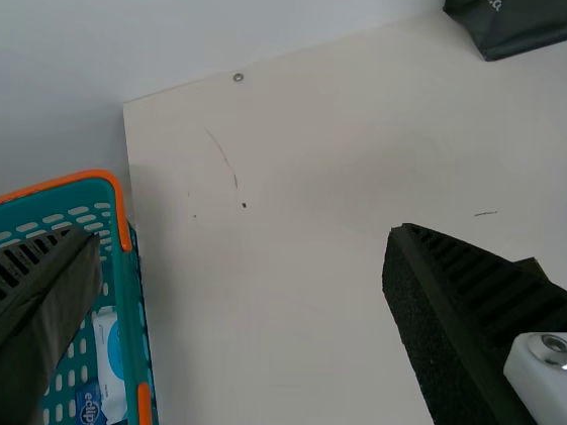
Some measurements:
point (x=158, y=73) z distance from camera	52.4 cm.
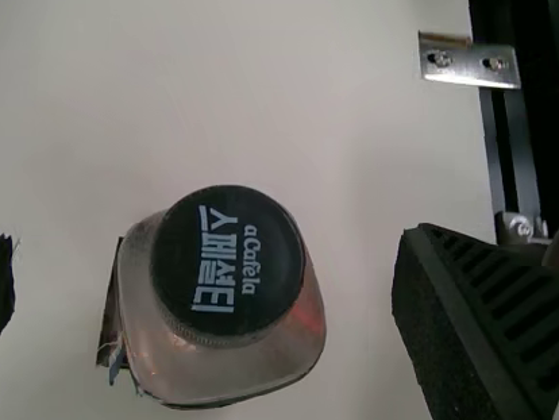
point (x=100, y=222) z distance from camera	29.2 cm.
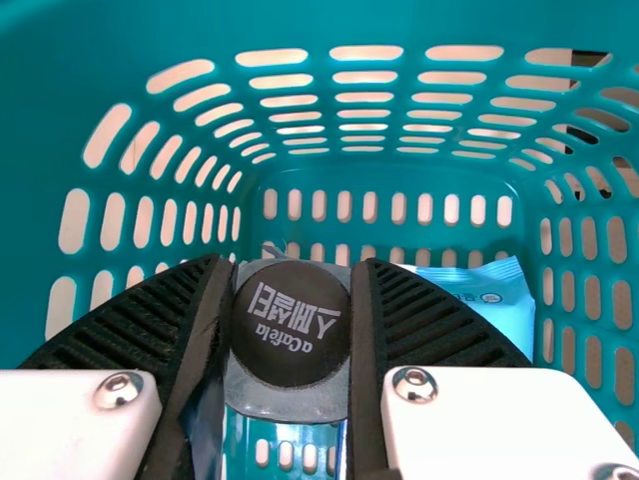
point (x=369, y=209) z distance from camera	27.4 cm.
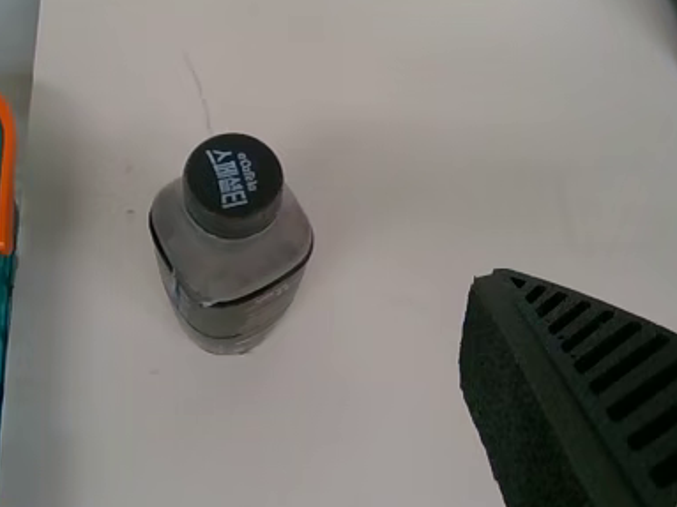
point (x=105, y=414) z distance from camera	38.2 cm.
